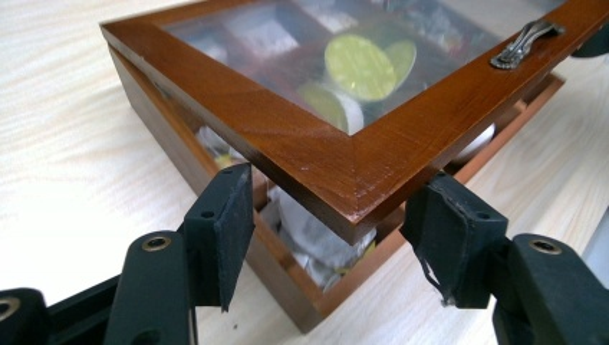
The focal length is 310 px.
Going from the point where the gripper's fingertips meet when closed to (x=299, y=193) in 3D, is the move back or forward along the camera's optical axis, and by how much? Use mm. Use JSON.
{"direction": "back", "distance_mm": 30}

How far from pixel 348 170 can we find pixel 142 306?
0.177 feet

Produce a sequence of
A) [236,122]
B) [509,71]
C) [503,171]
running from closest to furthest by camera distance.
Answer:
[236,122] < [509,71] < [503,171]

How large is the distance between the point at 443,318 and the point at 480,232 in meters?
0.128

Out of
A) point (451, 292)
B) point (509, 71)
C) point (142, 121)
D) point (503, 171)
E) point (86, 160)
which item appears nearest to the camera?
point (451, 292)

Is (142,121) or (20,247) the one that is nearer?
(20,247)

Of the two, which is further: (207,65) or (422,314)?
(422,314)

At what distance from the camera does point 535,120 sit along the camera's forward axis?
11.32 inches

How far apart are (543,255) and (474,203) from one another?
0.060 feet

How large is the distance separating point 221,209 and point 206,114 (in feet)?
0.154

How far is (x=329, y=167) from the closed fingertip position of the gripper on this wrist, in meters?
0.032

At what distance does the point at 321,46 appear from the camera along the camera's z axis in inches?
8.26

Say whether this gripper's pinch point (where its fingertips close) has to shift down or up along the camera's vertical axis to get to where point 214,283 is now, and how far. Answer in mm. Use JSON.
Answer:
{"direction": "down", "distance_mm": 20}

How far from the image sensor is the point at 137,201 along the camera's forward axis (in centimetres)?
18.4

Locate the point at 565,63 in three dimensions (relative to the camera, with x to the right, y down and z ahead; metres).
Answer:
(0.304, -0.125, 0.358)

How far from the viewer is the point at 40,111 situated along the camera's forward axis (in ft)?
0.688

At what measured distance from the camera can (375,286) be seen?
17.5 centimetres

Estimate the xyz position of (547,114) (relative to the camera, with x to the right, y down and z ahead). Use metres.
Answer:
(0.235, -0.055, 0.295)

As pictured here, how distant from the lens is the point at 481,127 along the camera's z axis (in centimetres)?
9.9

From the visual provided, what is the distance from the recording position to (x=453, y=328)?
0.169 m

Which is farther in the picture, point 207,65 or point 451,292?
point 207,65

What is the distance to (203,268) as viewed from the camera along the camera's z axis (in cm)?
7.2

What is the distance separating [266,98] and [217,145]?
0.219ft

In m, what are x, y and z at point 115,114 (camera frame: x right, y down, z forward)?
(-0.132, -0.041, 0.218)

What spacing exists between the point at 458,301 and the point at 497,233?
0.063 ft

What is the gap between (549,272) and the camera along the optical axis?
0.056 m

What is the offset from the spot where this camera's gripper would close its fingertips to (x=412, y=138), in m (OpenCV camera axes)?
(0.021, -0.016, -0.023)
